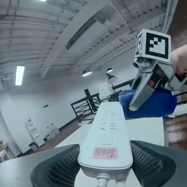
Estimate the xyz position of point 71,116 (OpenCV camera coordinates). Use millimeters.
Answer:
(-1190, 1199, 4238)

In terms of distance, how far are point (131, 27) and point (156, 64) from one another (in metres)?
3.42

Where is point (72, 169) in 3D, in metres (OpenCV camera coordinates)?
(-0.026, 0.086, 0.073)

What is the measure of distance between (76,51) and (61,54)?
63.5 centimetres

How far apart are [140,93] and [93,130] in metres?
0.14

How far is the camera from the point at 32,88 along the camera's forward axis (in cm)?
328.7

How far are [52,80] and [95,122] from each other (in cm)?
453.0

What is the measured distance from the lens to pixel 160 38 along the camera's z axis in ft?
0.42

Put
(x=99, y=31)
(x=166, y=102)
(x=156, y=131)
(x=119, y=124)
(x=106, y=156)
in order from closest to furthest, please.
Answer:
1. (x=106, y=156)
2. (x=119, y=124)
3. (x=166, y=102)
4. (x=156, y=131)
5. (x=99, y=31)

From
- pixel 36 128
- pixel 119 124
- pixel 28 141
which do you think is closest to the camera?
pixel 119 124

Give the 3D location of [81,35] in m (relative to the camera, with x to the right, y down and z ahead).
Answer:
(-0.359, -1.657, 2.116)

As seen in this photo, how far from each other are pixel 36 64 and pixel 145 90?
3.73 meters

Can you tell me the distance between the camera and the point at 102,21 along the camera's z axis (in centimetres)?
182.0

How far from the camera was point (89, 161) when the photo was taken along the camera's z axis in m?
0.07

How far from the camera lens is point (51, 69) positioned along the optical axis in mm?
3880

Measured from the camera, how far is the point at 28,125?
2621 millimetres

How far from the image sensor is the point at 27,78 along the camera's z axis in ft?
10.56

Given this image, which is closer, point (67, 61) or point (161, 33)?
point (161, 33)

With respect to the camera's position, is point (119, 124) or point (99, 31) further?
point (99, 31)

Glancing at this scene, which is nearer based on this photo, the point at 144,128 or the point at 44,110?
the point at 144,128

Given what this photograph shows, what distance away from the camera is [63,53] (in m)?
3.06

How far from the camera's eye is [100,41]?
10.583ft

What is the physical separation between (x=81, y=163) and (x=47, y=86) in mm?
4380
